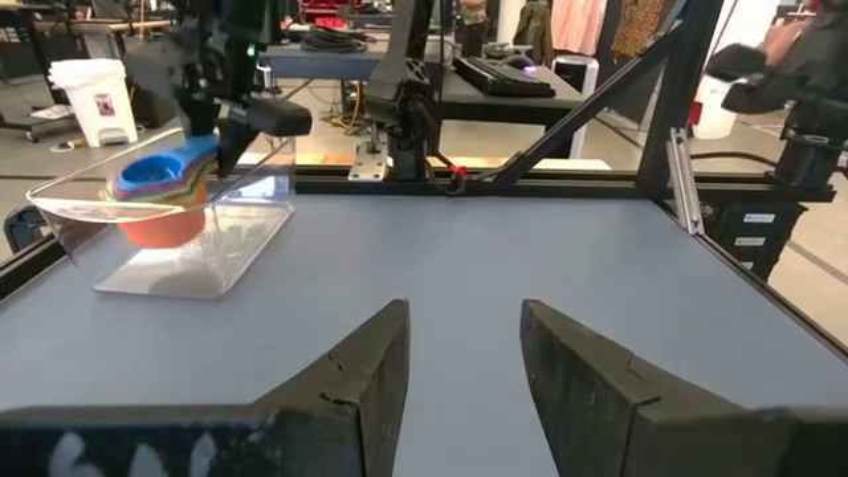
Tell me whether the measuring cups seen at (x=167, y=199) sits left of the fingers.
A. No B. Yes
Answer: B
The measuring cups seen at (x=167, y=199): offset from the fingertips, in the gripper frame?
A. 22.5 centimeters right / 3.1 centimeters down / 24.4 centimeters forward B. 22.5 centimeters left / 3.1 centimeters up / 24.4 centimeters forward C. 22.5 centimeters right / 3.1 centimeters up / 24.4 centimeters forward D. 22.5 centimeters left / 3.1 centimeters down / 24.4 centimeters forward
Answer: D
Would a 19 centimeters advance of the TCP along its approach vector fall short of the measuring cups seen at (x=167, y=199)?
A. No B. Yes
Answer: B
